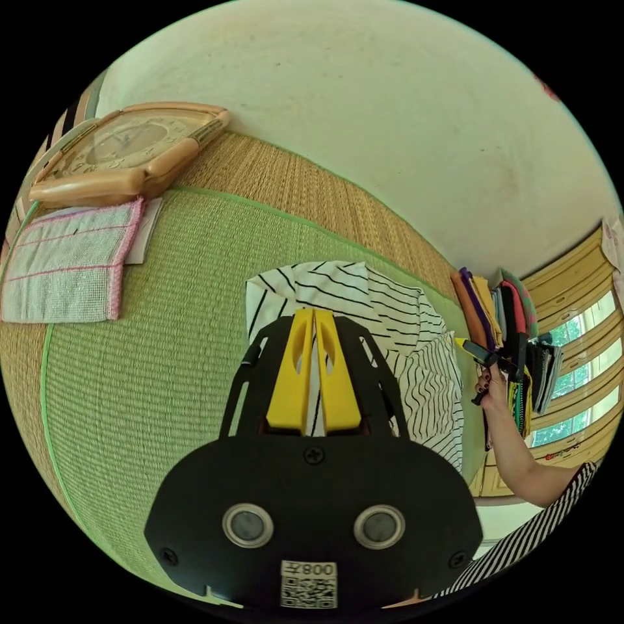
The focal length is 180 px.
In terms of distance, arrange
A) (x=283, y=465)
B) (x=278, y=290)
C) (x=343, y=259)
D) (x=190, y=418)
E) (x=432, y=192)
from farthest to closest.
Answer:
(x=432, y=192), (x=343, y=259), (x=278, y=290), (x=190, y=418), (x=283, y=465)

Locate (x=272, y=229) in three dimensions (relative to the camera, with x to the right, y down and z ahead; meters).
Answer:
(-0.092, -0.194, 0.373)

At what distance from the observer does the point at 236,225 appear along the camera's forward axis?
332mm

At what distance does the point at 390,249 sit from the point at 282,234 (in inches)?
17.47

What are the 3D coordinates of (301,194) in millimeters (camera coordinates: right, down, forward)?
(-34, -357, 466)

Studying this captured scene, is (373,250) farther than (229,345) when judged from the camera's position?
Yes

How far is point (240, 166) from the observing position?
1.266 ft

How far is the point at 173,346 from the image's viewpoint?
8.82 inches

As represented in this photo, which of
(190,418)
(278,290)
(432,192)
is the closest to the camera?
(190,418)

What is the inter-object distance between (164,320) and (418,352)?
0.609m

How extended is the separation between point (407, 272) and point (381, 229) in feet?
0.651

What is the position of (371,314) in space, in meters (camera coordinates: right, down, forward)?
(0.140, -0.007, 0.429)

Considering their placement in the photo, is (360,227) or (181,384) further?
(360,227)

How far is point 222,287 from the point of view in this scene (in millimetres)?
287

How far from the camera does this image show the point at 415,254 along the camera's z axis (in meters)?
0.755

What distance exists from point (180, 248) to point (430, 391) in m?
0.733

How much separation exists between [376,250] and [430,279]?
0.412m

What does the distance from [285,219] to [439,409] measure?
74.2 centimetres

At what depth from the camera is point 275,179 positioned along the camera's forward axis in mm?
434

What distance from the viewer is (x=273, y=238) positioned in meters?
0.367

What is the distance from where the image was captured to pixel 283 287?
1.064 ft

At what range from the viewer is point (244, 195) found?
36.2 centimetres

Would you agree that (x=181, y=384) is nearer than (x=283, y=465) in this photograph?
No
